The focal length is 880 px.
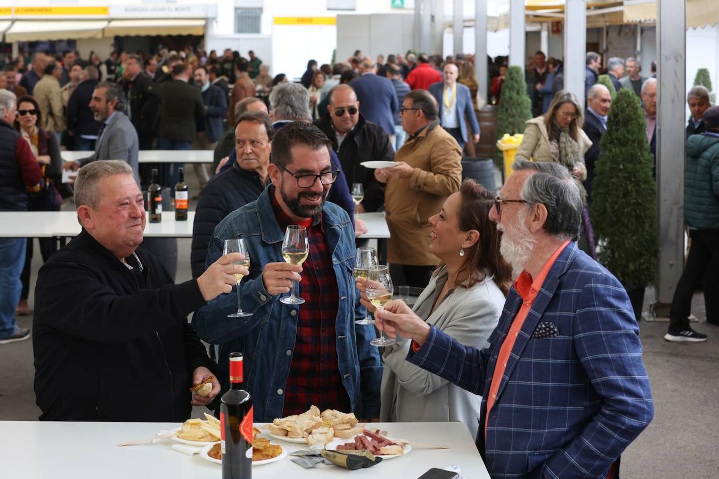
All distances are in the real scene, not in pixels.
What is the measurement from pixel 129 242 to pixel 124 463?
0.74 meters

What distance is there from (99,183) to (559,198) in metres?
1.41

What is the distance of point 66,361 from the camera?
2.64m

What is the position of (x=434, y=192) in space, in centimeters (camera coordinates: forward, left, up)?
(557, -48, 30)

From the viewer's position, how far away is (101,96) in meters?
6.96

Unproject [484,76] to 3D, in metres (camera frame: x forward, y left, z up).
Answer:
(15.97, -2.27, 2.95)

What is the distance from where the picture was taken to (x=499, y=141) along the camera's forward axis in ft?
33.0

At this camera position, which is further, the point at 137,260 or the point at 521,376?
the point at 137,260

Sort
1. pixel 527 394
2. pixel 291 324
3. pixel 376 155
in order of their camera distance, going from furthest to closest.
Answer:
pixel 376 155
pixel 291 324
pixel 527 394

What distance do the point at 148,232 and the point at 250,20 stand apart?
3168 centimetres

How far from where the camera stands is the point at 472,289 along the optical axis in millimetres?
2770

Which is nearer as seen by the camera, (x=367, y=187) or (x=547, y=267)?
(x=547, y=267)

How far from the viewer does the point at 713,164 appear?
6.05 metres

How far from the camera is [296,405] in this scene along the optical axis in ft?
9.46

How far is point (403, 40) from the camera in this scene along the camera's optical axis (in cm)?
2506

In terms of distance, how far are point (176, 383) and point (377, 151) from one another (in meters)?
3.63

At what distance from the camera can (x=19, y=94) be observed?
457 inches

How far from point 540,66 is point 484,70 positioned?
1.35 meters

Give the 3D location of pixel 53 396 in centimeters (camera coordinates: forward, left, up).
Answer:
(266, 93, -47)

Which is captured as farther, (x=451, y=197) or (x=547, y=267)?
(x=451, y=197)

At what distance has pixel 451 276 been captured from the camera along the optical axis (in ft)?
9.50

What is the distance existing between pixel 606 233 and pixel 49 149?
4449 mm

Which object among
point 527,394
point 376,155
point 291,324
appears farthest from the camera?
point 376,155
